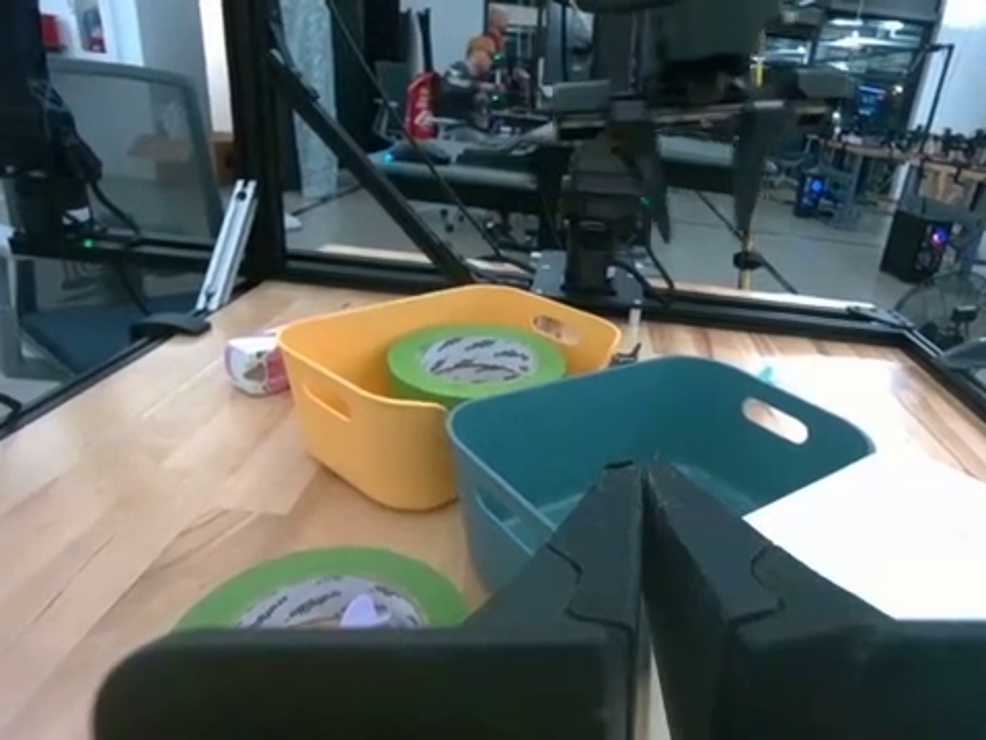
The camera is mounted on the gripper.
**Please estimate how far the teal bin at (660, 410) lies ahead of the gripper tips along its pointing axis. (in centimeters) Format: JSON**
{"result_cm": 30.6}

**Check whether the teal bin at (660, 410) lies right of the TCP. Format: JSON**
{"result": true}

